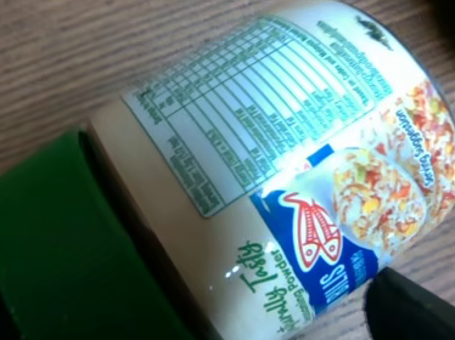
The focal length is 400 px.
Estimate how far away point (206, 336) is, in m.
0.066
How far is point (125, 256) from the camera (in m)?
0.065
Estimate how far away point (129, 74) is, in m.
0.135
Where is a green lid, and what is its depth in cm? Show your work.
Pixel: (90, 309)
Endpoints: (13, 316), (134, 248)
Size in the image = sqrt((134 - 13)^2 + (316 - 248)^2) = 139 px
Physical size: about 2.3 cm
Distance = focal length * physical size / size in the image = 400 * 2.3 / 139 = 6.6 cm
